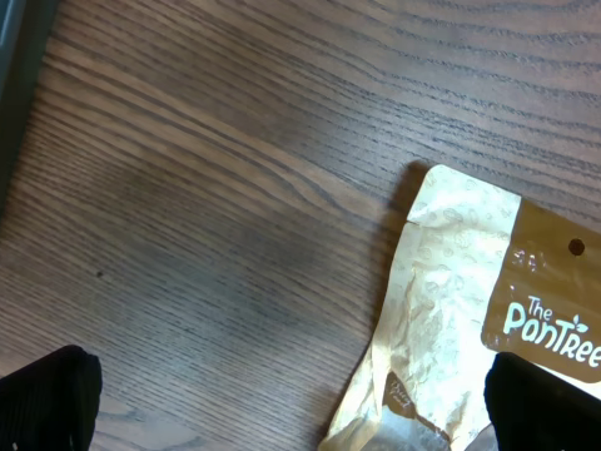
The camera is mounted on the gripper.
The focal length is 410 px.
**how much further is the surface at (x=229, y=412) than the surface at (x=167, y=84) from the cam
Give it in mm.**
35

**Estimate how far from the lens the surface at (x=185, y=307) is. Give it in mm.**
210

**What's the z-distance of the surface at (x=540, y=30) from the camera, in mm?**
185

